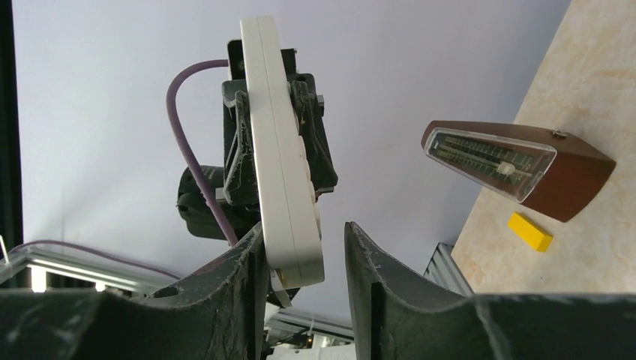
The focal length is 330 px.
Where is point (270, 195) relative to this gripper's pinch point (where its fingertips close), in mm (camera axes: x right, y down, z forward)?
(-14, -15, -24)

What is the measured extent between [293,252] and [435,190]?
0.62 m

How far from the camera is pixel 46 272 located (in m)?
0.79

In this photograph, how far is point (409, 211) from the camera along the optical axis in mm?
703

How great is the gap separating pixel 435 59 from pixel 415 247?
1.313ft

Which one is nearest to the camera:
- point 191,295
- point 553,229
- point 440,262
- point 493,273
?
point 191,295

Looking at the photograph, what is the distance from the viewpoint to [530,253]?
0.46 meters

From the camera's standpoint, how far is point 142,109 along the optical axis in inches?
25.09

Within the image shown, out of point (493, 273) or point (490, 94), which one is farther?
point (490, 94)

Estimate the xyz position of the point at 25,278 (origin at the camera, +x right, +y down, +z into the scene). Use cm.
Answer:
(-70.8, 23.4, 77.7)

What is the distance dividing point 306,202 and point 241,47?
195 millimetres

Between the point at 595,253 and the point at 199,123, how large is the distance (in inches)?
25.57

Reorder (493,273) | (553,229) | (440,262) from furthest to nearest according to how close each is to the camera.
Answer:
1. (440,262)
2. (493,273)
3. (553,229)

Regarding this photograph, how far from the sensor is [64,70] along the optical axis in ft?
2.01

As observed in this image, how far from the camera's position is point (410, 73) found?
1.968 feet

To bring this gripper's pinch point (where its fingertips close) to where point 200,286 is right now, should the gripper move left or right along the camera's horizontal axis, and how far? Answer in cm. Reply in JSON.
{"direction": "left", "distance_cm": 2.4}

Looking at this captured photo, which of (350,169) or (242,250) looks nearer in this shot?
(242,250)

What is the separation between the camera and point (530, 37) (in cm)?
56.8

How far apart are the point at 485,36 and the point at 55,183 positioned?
92.1cm

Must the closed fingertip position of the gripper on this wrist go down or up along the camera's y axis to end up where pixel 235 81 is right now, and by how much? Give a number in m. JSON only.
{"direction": "up", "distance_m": 0.097}

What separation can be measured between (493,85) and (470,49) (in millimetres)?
82

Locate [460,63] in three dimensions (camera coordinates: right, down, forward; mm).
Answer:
(261, -217, 590)

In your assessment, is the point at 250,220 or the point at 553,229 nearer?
the point at 250,220

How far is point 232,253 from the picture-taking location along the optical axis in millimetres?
103

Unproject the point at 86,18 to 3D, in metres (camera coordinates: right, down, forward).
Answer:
(-0.418, -0.296, 0.578)

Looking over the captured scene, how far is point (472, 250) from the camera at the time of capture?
0.60 metres

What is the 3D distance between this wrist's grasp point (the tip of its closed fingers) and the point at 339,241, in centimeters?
59.8
